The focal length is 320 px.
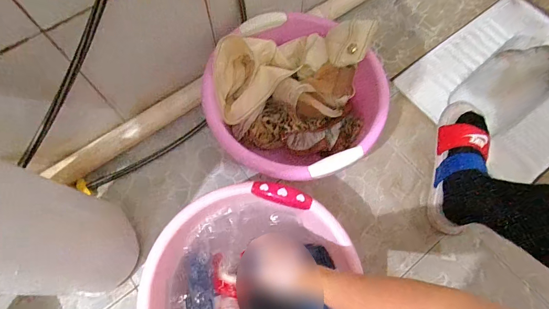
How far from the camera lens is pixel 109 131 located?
25.86 inches

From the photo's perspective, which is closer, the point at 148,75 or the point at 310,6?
the point at 148,75

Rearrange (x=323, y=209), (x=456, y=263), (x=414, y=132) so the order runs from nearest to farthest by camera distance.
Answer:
1. (x=323, y=209)
2. (x=456, y=263)
3. (x=414, y=132)

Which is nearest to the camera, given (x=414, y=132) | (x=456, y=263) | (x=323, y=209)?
(x=323, y=209)

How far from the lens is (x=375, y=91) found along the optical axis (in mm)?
616

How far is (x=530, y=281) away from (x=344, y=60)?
20.94 inches

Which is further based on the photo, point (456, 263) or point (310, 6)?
point (310, 6)

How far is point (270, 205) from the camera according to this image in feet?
1.90

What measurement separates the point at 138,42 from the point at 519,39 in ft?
3.01

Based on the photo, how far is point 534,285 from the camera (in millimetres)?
589

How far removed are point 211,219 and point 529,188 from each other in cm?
49.6

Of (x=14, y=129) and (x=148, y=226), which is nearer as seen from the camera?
(x=14, y=129)

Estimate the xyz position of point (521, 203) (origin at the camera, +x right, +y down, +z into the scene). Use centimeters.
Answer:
(37.2, 7.4, 48.5)

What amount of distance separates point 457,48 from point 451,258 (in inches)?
21.45

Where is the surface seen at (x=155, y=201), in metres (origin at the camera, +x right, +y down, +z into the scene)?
(-0.247, 0.096, 0.667)

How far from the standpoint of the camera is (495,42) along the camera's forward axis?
83.5cm

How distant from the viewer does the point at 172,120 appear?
0.71m

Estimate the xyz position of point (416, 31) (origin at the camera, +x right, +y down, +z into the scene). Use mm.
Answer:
(371, -319, 838)

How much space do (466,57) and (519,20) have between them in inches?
7.75

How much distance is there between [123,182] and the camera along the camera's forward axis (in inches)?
26.86

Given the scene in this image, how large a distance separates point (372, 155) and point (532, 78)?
573mm

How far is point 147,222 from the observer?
652mm

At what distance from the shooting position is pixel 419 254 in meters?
0.63
